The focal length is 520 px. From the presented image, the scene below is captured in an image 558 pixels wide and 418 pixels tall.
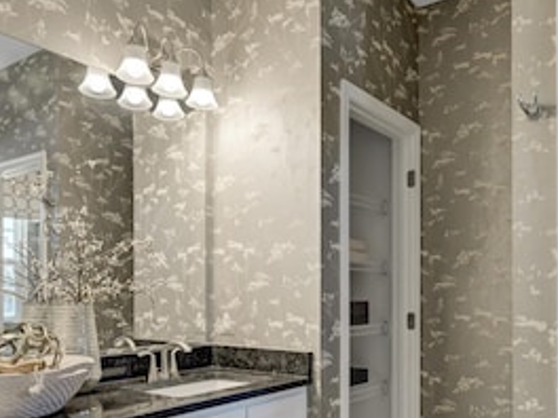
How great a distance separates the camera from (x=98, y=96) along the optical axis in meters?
2.28

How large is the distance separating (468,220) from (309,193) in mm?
998

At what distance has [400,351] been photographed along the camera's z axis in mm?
2687

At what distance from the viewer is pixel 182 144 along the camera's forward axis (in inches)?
98.9

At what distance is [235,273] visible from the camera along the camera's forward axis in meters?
2.34

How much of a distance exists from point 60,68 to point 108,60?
233mm

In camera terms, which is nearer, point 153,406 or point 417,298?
point 153,406

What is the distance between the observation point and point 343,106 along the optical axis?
2365 mm

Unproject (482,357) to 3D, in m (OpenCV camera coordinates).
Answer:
(1.07, 0.77, 2.47)

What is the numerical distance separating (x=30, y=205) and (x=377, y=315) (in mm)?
1800

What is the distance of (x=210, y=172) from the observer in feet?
8.22

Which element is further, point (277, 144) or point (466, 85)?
point (466, 85)

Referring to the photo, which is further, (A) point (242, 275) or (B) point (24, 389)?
(A) point (242, 275)

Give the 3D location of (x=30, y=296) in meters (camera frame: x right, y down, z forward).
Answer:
(-0.86, 0.33, 1.90)

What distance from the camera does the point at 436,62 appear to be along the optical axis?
2.92 metres

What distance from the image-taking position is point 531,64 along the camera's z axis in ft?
5.52

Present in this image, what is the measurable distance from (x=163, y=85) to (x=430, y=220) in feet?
4.86

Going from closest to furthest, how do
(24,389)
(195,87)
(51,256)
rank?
(24,389) < (51,256) < (195,87)

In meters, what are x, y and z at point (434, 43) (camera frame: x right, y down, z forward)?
(0.88, -0.88, 2.95)

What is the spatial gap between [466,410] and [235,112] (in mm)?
1884

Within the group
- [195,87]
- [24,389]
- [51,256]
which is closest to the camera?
[24,389]

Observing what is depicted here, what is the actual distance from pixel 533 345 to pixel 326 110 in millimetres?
1257

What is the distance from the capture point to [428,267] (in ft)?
9.04
